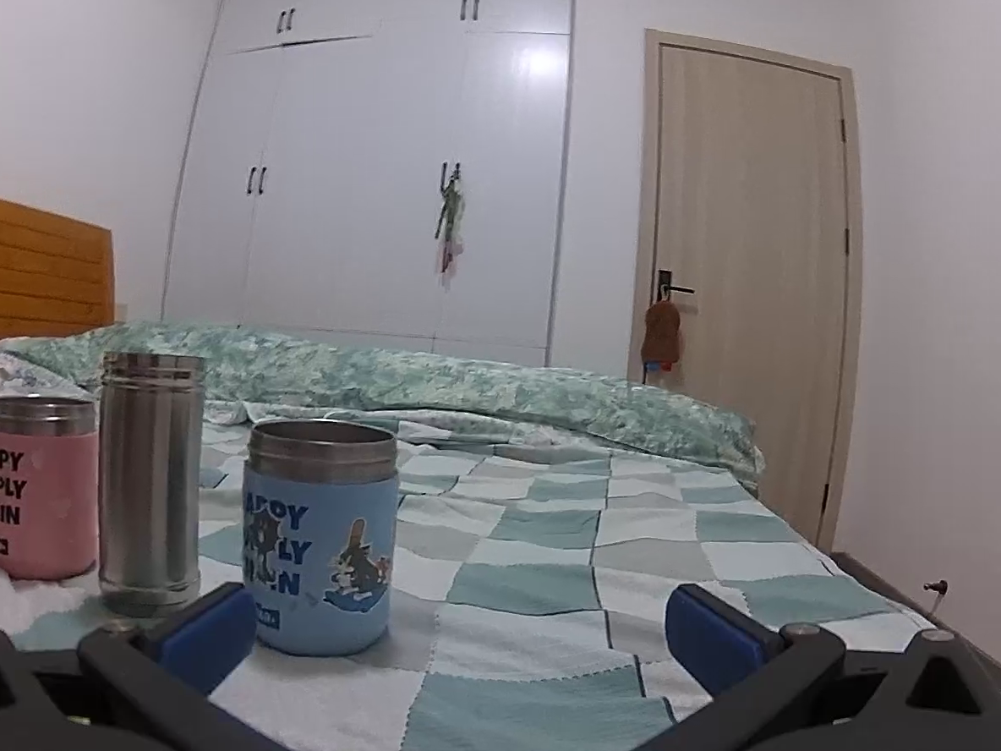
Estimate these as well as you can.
Slicing the image top to bottom at a point between the steel cup at (151, 485) and the blue cup at (323, 536), would the blue cup at (323, 536) be in the left or right half? right
A gripper sweeps horizontally across the image from the left edge to the right edge. Which does it pass first, the pink cup at (40, 502) or the blue cup at (323, 536)? the pink cup
A card covers exactly one half of the image, left or right. Which half must it be if the pink cup at (40, 502) is hidden? left
